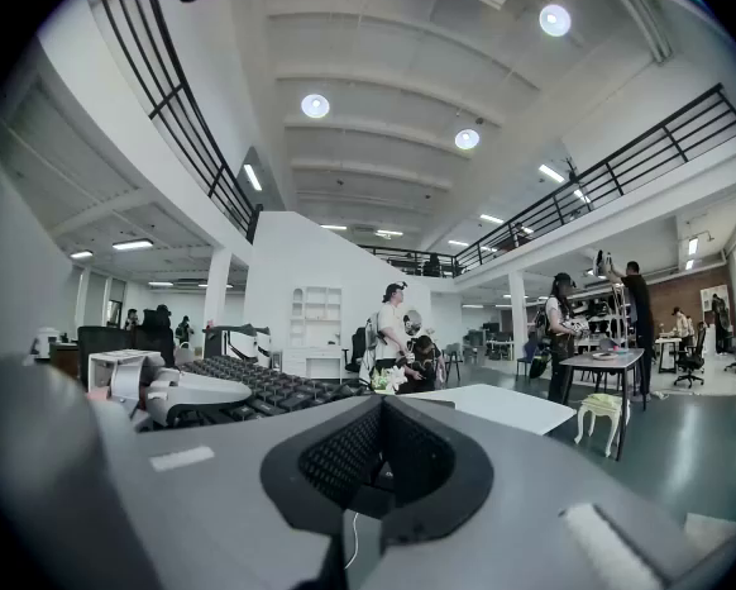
Camera-to-pixel 349,332 range?
Answer: About 3.50 m.
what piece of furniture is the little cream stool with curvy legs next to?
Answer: a table with dark legs
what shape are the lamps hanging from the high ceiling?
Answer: round
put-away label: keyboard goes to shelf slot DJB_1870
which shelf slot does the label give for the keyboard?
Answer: slot DJB_1870
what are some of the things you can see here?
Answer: there's a black keyboard, some people, tables, office chairs, black railings and ceiling lights.
Between the desk at 507,407 and pixel 448,166, what's the distance?
Answer: About 6.21 m.
